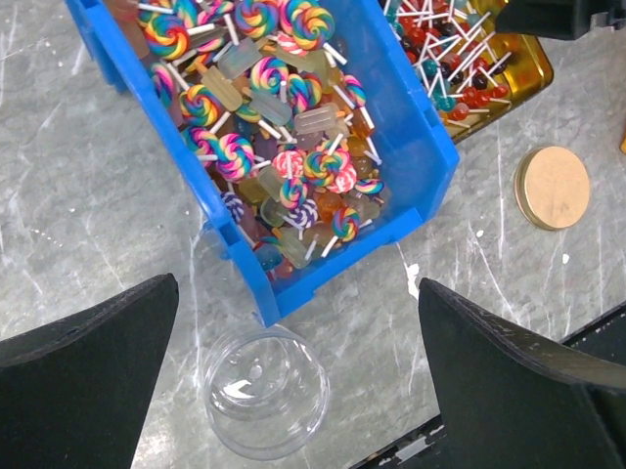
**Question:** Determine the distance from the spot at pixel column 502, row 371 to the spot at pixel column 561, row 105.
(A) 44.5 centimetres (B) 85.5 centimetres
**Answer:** (A) 44.5 centimetres

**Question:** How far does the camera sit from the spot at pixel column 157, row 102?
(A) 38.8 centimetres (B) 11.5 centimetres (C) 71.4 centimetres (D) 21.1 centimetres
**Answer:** (D) 21.1 centimetres

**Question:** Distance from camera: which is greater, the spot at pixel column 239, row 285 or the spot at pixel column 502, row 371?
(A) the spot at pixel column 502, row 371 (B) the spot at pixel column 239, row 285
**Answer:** (B) the spot at pixel column 239, row 285

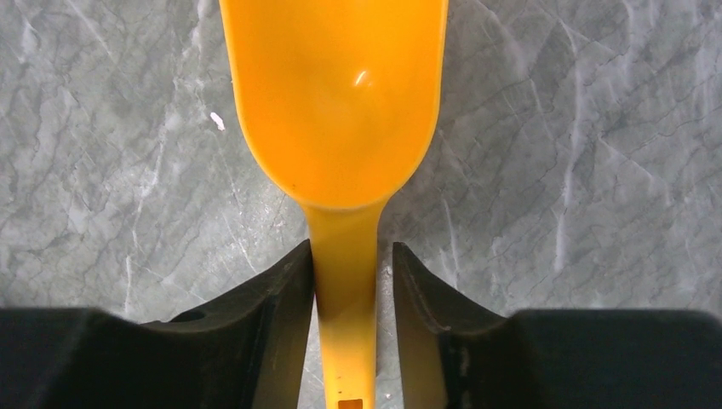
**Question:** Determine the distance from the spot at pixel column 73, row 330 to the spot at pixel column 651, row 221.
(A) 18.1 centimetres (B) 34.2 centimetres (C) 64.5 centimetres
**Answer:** (A) 18.1 centimetres

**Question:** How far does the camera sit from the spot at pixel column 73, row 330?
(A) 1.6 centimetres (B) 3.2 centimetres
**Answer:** (B) 3.2 centimetres

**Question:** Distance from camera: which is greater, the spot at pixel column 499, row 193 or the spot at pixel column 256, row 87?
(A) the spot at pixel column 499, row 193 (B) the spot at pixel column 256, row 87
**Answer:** (A) the spot at pixel column 499, row 193

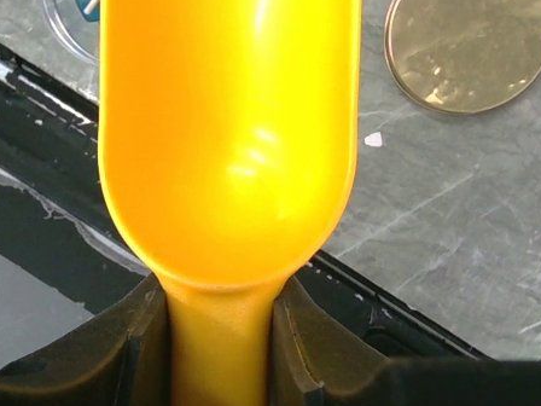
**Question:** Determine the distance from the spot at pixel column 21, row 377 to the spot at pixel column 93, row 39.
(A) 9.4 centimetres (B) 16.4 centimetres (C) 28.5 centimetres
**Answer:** (C) 28.5 centimetres

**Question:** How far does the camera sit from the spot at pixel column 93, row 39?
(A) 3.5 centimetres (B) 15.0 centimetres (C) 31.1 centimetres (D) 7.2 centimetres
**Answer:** (C) 31.1 centimetres

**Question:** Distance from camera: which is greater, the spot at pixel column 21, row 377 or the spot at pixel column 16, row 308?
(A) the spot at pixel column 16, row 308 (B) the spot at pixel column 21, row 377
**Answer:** (A) the spot at pixel column 16, row 308

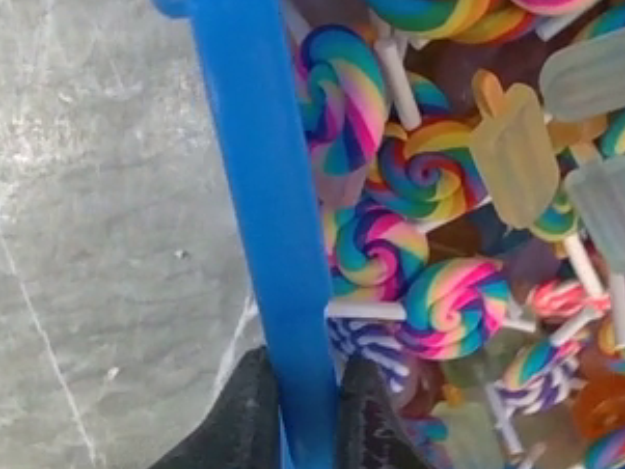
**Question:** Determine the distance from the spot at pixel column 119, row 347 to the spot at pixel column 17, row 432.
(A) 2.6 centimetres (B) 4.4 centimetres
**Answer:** (B) 4.4 centimetres

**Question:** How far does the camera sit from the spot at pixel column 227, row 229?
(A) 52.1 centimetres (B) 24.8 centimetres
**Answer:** (B) 24.8 centimetres

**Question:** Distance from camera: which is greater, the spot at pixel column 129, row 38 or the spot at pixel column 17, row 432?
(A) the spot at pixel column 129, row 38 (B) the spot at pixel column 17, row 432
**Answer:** (B) the spot at pixel column 17, row 432

